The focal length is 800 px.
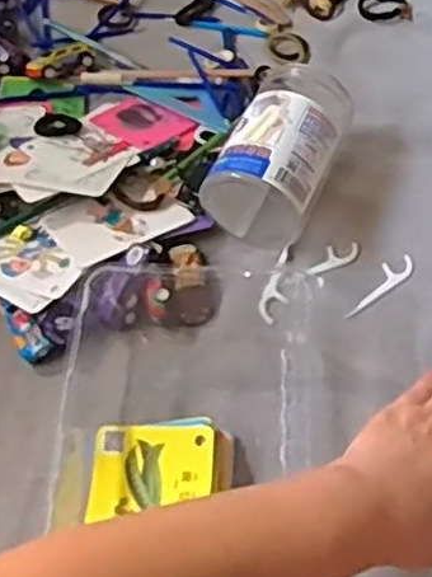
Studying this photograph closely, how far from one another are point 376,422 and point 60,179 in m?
0.31

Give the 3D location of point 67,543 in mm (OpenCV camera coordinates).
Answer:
(-58, 99, 346)

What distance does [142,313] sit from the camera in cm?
60.8

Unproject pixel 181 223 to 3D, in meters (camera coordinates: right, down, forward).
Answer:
(-0.027, -0.053, 0.643)

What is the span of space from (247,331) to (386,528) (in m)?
0.21

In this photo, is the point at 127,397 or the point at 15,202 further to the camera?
the point at 15,202

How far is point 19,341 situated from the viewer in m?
0.60

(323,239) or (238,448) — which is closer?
(238,448)

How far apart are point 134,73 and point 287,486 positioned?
464mm

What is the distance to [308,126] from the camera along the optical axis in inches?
23.88

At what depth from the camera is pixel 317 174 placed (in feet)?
1.98

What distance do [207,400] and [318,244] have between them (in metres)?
0.15

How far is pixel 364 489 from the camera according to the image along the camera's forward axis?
0.42 m

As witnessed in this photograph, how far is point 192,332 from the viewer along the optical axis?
1.996 feet

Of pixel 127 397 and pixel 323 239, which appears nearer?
pixel 127 397

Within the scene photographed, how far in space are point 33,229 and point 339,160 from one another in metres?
0.26

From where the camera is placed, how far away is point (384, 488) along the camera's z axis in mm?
428

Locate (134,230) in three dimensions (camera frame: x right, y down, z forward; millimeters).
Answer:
(-63, -46, 633)

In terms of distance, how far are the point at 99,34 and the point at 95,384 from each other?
14.83 inches

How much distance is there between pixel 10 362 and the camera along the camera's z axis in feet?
1.97

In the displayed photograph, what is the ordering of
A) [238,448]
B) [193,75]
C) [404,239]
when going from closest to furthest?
[238,448]
[404,239]
[193,75]

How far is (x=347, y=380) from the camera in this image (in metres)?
0.57

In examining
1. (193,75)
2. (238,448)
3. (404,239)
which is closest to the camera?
(238,448)
